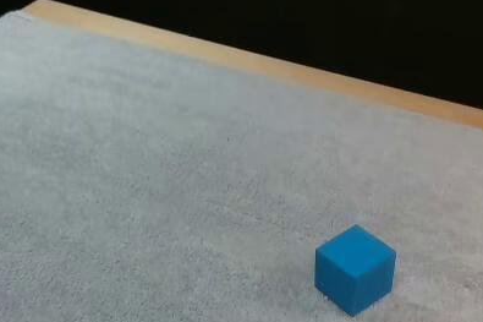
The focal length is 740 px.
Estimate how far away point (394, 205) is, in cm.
61.6
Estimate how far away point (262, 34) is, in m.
0.863
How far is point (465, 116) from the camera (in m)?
0.701
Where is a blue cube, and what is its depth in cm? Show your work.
Location: (355, 263)
Opposite edges: (325, 243), (386, 294)
Apparent span = √((386 - 325)² + (294 - 243)²) = 80 px
True span ≈ 5.8 cm
Distance from the camera = focal length × true span / apparent span = 740 × 5.8 / 80 = 53.6 cm
